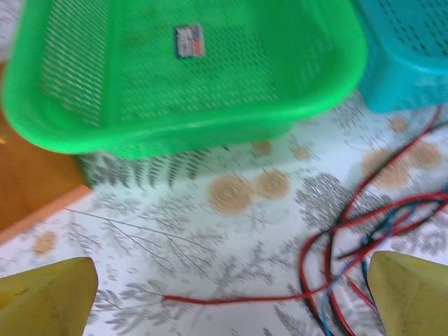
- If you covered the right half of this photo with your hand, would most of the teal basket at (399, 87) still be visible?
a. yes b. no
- b. no
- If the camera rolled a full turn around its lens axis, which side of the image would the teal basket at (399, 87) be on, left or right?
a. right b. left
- a. right
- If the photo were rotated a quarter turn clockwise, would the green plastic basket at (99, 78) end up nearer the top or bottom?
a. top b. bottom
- a. top
